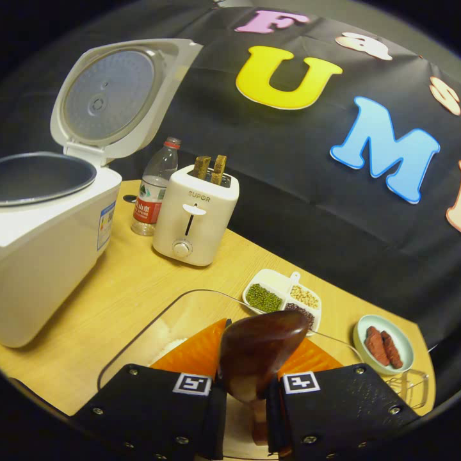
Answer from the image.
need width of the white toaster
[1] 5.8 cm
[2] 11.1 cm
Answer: 2
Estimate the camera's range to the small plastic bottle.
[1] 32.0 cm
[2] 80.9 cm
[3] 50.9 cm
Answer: 1
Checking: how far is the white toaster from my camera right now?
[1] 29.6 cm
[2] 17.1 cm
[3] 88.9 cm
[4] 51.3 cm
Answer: 1
